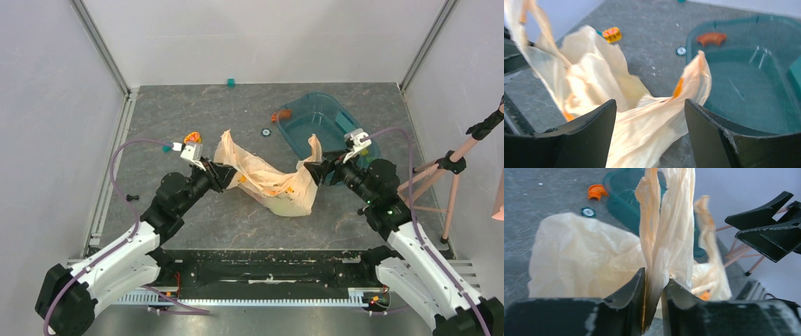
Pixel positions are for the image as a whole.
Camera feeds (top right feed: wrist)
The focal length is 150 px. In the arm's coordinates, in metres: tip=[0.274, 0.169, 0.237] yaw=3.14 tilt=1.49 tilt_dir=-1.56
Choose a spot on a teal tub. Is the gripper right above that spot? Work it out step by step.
Teal tub: pixel (749, 80)
Where the gripper would land: (673, 149)
Error right in the picture ≈ 0.201 m
Error up in the picture ≈ 0.149 m
Picture right, in the arm's axes = (cos(yaw), sin(yaw)) = (cos(3.14), sin(3.14)) = (-1.000, 0.002)
Picture up, in the arm's axes = (-sin(yaw), cos(yaw)) = (-0.002, -1.000)
Move = error right × picture right + error up × picture up = 0.201 × (-1.000, 0.002) + 0.149 × (-0.002, -1.000) = (-0.201, -0.149) m
Target = tip + move = (0.274, 0.169) + (-0.201, -0.149) = (0.073, 0.020) m
Length of the move = √((-0.201)² + (-0.149)²) = 0.250 m
Lined up (within 0.02 m)? 0.250 ≥ 0.02, so no
